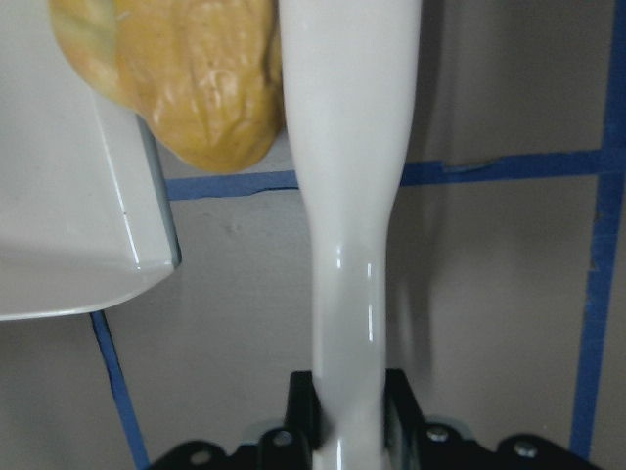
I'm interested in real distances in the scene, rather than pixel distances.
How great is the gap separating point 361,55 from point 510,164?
0.291ft

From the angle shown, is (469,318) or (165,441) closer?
(469,318)

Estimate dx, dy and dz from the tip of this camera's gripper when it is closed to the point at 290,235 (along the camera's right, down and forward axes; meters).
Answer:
(-0.024, -0.058, 0.042)

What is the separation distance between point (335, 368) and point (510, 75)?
0.122m

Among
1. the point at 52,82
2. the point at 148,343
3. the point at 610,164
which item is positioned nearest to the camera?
the point at 610,164

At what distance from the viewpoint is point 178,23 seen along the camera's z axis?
14.2 cm

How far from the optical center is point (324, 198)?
0.422 ft

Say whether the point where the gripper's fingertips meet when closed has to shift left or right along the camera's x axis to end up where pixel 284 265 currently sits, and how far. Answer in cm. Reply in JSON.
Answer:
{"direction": "left", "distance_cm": 2.7}

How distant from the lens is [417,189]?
0.611 ft

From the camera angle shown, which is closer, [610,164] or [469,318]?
[610,164]

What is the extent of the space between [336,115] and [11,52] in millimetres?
159

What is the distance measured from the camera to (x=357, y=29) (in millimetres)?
117

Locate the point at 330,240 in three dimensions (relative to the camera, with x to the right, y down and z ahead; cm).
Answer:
(0.3, 0.2, 13.1)

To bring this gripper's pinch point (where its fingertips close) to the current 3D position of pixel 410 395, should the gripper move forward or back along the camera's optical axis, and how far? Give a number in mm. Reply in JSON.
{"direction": "back", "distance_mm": 22}

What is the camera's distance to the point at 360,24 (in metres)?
0.117

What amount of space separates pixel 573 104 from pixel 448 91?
45mm

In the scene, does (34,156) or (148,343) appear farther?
(148,343)

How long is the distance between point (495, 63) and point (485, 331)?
114mm

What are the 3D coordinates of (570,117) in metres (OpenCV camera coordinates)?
(0.094, -0.042, 0.167)

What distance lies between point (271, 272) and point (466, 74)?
116mm

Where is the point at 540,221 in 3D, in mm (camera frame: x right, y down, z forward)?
(90, -4, 183)

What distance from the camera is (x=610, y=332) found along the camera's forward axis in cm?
19.4

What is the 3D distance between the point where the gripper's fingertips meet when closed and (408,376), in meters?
0.067

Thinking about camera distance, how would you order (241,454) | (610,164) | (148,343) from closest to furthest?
1. (241,454)
2. (610,164)
3. (148,343)

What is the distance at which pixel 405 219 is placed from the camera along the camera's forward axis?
0.628ft

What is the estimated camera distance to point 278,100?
0.496 feet

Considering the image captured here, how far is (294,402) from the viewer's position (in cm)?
13.4
